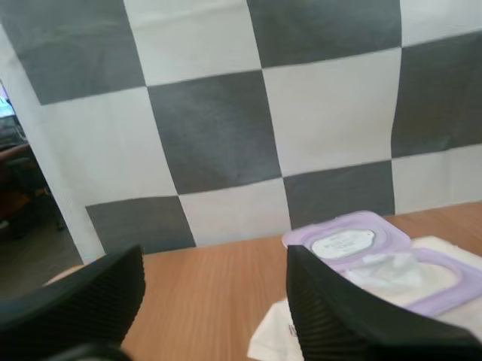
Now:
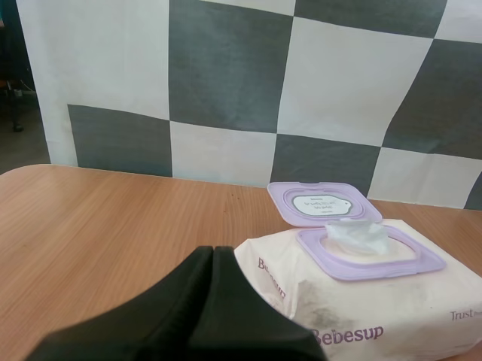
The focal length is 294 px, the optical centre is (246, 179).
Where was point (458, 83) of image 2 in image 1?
[444, 77]
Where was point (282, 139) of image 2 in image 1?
[289, 181]
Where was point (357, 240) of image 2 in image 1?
[384, 279]
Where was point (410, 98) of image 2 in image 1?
[401, 106]
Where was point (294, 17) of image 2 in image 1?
[263, 69]
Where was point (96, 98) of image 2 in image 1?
[108, 193]
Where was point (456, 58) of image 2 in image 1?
[432, 56]
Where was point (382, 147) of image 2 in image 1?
[392, 159]
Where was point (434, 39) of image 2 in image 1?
[402, 48]
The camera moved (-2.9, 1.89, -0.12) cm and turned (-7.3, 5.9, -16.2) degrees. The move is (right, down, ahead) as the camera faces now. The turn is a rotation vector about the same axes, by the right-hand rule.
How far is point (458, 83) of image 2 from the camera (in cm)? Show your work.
Same point in image 1: (444, 77)
Lens distortion: small
Without the rotation = (444, 77) rotated by (7.3, -5.9, 16.2) degrees = (434, 97)
Shift in x = 434 - 458 = -24 px
Pixels from centre = 434 - 246 = 188 px
Depth = (focal length × move right - pixels from centre × move ahead) / shift = (294 × (-2.9) - 188 × (-0.12)) / (-24) = (-852.6 - (-22.56)) / (-24) = -830.04 / (-24) = 34.6 cm
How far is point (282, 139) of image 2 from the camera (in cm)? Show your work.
Same point in image 1: (289, 181)
Lens distortion: small
Without the rotation = (289, 181) rotated by (7.3, -5.9, 16.2) degrees = (262, 152)
Shift in x = 262 - 282 = -20 px
Pixels from centre = 262 - 246 = 16 px
Depth = (focal length × move right - pixels from centre × move ahead) / shift = (294 × (-2.9) - 16 × (-0.12)) / (-20) = (-852.6 - (-1.92)) / (-20) = -850.68 / (-20) = 42.5 cm
